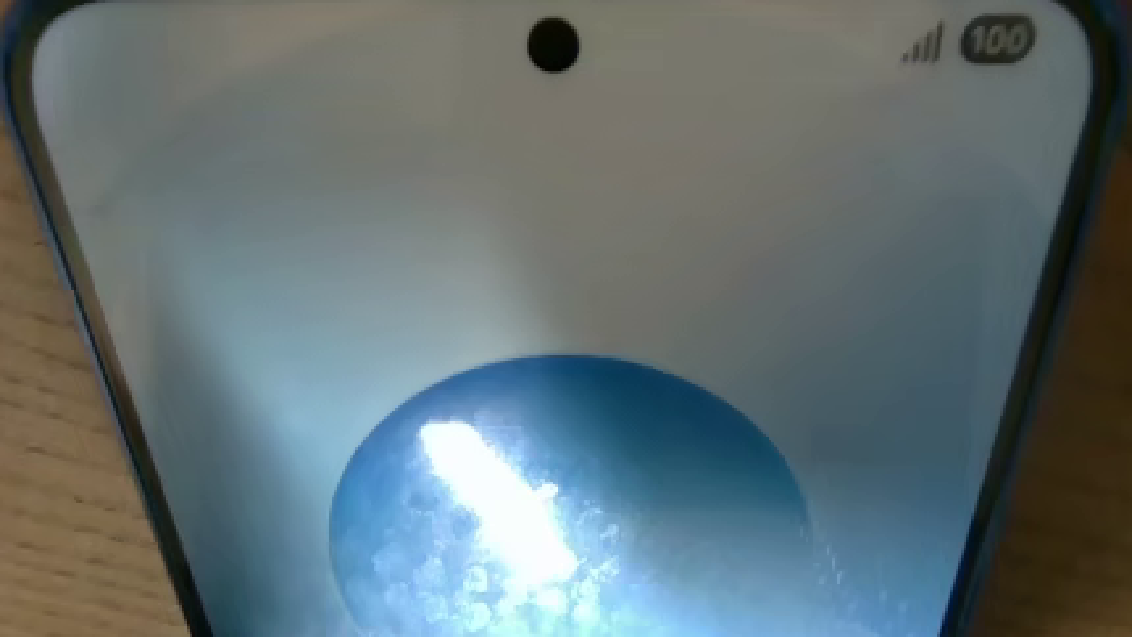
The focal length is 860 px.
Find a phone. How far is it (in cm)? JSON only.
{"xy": [564, 246], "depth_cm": 6.8}
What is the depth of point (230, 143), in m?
0.065
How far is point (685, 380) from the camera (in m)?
0.073
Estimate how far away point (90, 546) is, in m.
0.092
